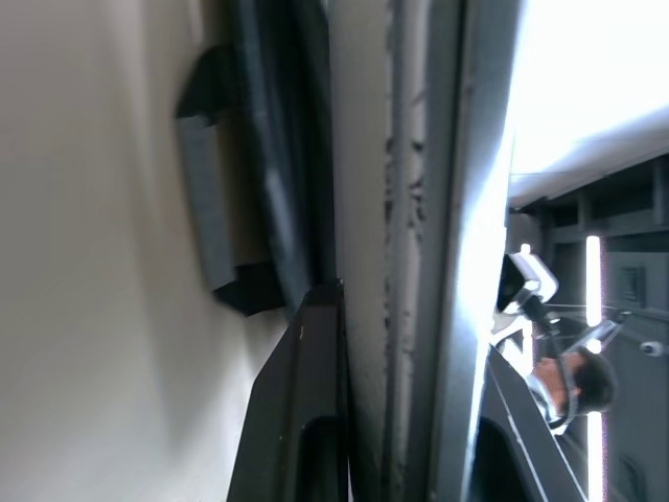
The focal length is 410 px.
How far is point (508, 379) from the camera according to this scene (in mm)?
69

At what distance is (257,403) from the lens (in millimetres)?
62

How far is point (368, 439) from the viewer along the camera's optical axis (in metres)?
0.060

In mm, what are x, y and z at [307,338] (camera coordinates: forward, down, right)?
(69, 15, -5)

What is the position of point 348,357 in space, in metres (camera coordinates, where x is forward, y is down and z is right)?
(0.067, 0.017, 0.002)

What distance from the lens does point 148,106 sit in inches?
6.46

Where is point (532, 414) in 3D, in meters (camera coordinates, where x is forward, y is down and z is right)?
(0.064, 0.026, 0.031)

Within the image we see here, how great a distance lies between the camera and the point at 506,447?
0.059 m

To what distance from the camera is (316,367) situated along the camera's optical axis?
0.213 ft

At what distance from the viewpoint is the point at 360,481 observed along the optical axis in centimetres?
6.3

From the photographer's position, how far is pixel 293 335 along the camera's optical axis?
0.071 m

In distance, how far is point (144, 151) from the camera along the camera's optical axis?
16.0 centimetres
